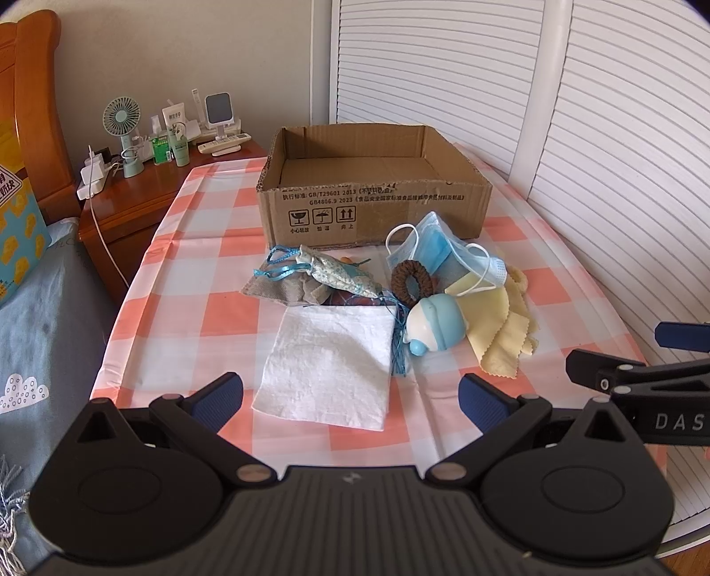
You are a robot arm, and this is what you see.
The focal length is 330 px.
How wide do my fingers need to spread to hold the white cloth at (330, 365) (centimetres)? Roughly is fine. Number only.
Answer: 10
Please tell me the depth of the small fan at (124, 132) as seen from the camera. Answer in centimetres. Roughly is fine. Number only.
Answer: 59
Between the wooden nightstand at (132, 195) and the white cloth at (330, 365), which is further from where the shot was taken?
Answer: wooden nightstand
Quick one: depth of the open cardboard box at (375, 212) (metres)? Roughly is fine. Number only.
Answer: 0.34
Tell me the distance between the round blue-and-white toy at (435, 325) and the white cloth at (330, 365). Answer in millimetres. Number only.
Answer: 85
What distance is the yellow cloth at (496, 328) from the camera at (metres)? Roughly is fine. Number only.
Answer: 0.27
